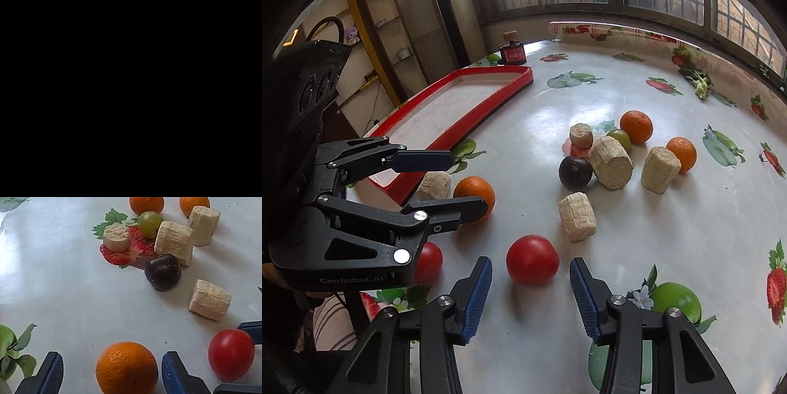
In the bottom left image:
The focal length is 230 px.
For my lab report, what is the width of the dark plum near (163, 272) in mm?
28 mm.
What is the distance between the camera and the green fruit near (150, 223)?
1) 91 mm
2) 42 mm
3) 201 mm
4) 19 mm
3
